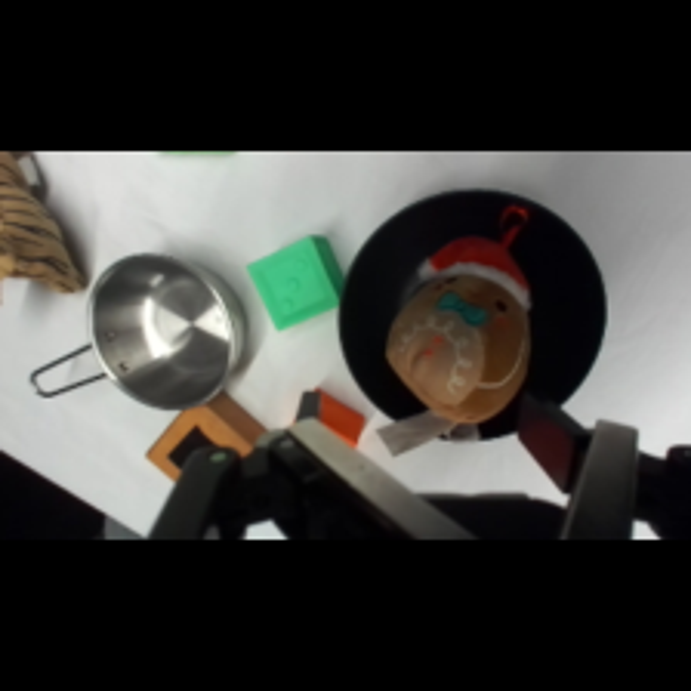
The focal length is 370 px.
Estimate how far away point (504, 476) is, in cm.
34.7
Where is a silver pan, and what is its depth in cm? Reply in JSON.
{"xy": [165, 331], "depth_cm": 35.9}
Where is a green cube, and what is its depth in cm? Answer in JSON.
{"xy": [297, 282], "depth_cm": 28.0}
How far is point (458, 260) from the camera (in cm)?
27.1
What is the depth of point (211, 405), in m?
0.345
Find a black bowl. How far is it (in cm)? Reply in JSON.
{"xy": [578, 300], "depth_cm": 25.7}
